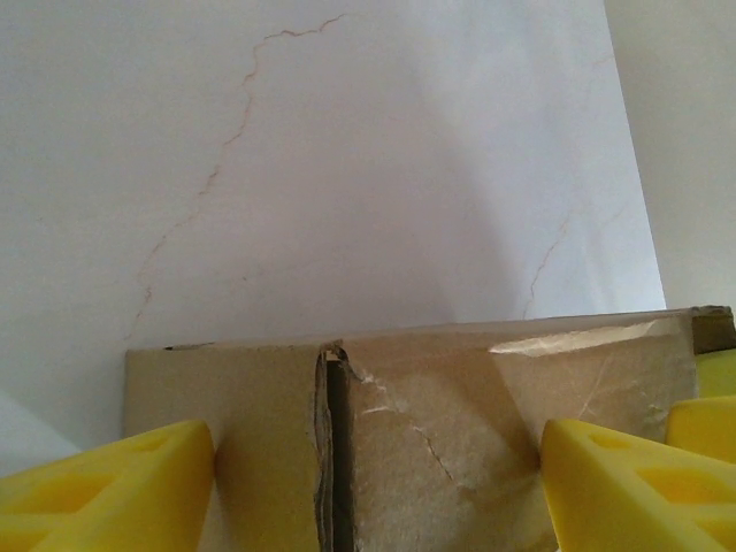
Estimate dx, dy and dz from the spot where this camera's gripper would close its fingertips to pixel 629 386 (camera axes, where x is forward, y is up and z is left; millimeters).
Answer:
(28, 5, -69)

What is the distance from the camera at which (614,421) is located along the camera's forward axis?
0.113 m

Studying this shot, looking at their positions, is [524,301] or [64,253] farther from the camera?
[524,301]

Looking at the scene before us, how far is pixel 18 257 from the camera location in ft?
0.537

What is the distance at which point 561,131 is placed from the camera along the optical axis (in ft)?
1.395

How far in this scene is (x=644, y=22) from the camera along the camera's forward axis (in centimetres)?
55.3

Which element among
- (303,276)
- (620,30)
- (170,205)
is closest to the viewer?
(170,205)

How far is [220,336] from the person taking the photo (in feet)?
0.678

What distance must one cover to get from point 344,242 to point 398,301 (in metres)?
0.051

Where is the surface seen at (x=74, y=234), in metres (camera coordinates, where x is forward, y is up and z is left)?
(0.175, 0.016, 0.115)

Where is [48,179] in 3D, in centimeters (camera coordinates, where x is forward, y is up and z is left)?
(17.2, 3.7, 12.3)

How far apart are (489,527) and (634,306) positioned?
48.0cm

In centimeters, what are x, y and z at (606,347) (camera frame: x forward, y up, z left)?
(11.5, -1.9, -6.1)

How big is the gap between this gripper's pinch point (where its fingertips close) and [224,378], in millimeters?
35

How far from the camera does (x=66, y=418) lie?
0.167 m

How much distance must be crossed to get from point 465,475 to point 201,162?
182 millimetres

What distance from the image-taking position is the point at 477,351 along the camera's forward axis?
3.41 inches

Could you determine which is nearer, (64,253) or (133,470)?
(133,470)

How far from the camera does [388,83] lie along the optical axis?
0.950 feet

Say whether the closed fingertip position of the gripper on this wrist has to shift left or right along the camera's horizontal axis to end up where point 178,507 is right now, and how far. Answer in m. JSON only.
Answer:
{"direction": "left", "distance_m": 0.035}

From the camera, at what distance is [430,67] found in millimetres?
317

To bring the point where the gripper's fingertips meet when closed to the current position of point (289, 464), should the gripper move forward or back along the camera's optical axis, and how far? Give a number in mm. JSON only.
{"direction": "back", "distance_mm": 19}

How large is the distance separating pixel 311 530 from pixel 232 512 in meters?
0.028

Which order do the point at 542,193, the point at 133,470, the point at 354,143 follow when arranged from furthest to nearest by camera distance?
the point at 542,193
the point at 354,143
the point at 133,470

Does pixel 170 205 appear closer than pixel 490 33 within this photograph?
Yes

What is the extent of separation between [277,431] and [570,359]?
6.9cm

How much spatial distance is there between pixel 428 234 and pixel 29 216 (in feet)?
0.693
